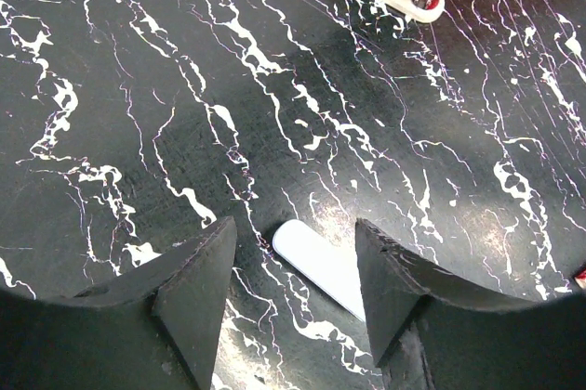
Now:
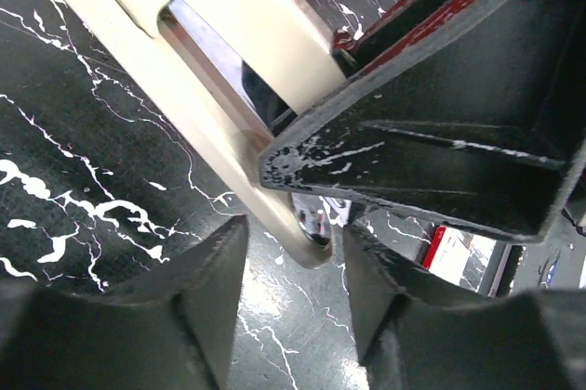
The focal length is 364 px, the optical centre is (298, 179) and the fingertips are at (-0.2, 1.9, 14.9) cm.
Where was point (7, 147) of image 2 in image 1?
[304, 78]
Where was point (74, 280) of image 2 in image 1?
[319, 165]
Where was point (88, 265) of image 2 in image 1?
[328, 158]
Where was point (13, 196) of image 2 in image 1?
[300, 106]
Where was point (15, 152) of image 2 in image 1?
[307, 82]
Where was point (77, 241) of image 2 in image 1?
[326, 142]
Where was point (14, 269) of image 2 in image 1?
[292, 146]
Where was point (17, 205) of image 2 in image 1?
[301, 111]
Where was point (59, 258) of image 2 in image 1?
[315, 149]
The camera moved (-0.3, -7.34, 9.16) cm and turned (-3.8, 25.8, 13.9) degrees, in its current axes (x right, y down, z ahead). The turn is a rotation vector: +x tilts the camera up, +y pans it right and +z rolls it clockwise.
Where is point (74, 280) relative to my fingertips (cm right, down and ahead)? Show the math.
In image 1: (319, 165)
Lens distortion: small
Without the rotation = (319, 165) rotated by (3.8, -25.8, -13.9) degrees = (141, 155)
Parallax in y = 155 - 280 = -125 px
Pixels from centre = 155 - 179 = -24 px
Depth = (focal length · move down - pixels from centre · move ahead) / parallax = (364 · (-7.34) - (-24) · 9.16) / (-125) = (-2671.76 - (-219.84)) / (-125) = -2451.92 / (-125) = 19.6 cm
Right of the camera ≈ -12.2 cm
Down from the camera ≈ 5.5 cm
Offset = (right, down, depth) - fingertips = (-12.2, 5.5, 19.6) - (-0.2, 1.9, 14.9) = (-12.0, 3.6, 4.7) cm
Would closing now pinch that exact spot? no
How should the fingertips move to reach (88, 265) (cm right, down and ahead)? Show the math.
In image 1: (328, 158)
Lens distortion: small
Without the rotation = (328, 158) rotated by (3.8, -25.8, -13.9) degrees = (149, 145)
Parallax in y = 145 - 265 = -120 px
Pixels from centre = 145 - 179 = -34 px
Depth = (focal length · move down - pixels from centre · move ahead) / parallax = (364 · (-7.34) - (-34) · 9.16) / (-120) = (-2671.76 - (-311.44)) / (-120) = -2360.32 / (-120) = 19.7 cm
Right of the camera = (x - centre x) · depth / focal length = (88 - 298) · 19.7 / 364 = -11.4 cm
Down from the camera = (y - centre y) · depth / focal length = (265 - 179) · 19.7 / 364 = 4.7 cm
Offset = (right, down, depth) - fingertips = (-11.4, 4.7, 19.7) - (-0.2, 1.9, 14.9) = (-11.2, 2.8, 4.8) cm
Would closing now pinch that exact spot? no
